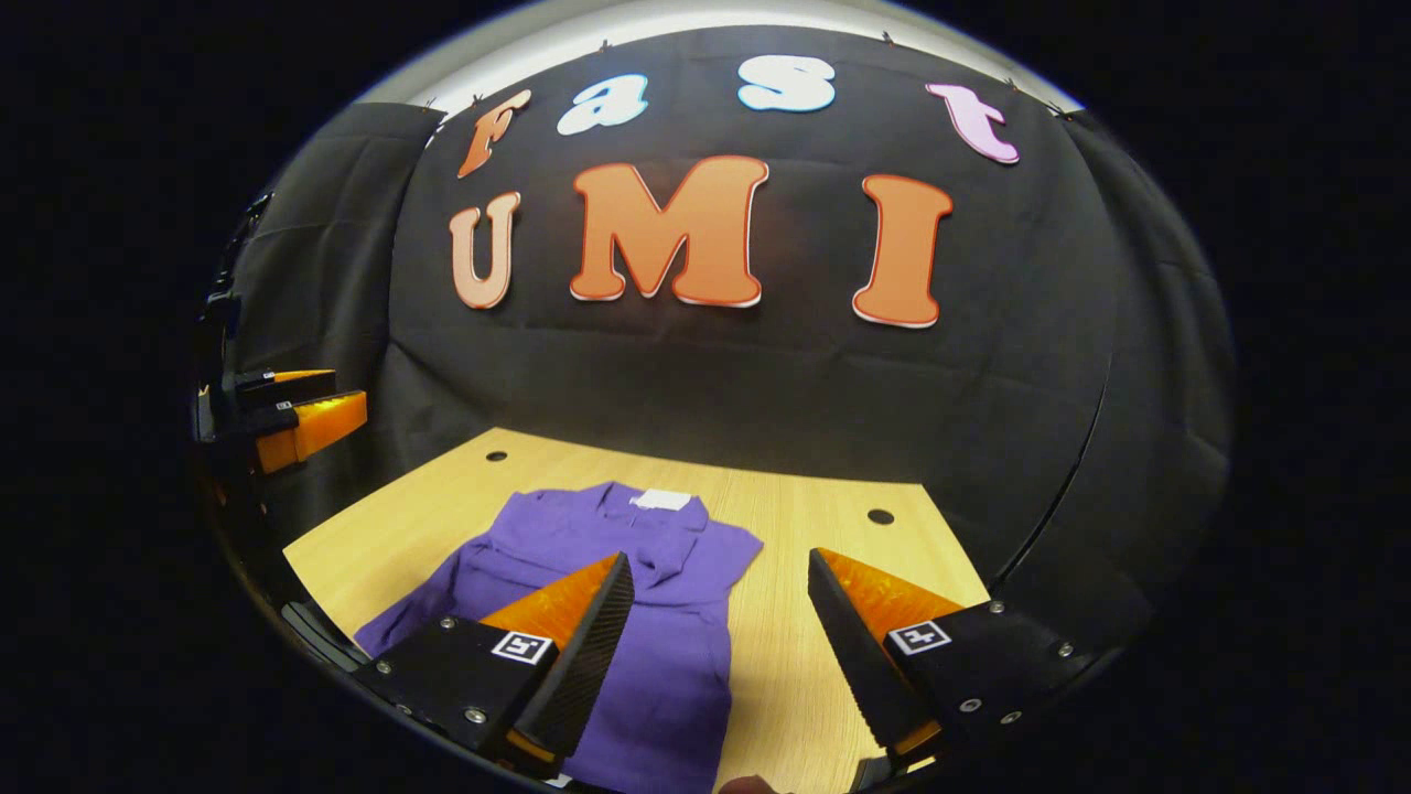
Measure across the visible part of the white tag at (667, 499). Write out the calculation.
True span ≈ 10.1 cm
Opposite edges: (633, 497), (688, 501)
Apparent span = sqrt((688 - 633)^2 + (501 - 497)^2) = 55 px
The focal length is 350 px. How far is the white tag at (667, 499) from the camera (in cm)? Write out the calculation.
Distance = focal length * true span / apparent span = 350 * 10.1 / 55 = 64.3 cm
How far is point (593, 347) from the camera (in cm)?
68.2
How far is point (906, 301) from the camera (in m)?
0.51
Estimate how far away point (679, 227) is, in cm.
52.5
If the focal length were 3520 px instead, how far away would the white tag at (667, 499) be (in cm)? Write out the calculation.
Distance = focal length * true span / apparent span = 3520 * 10.1 / 55 = 646.4 cm
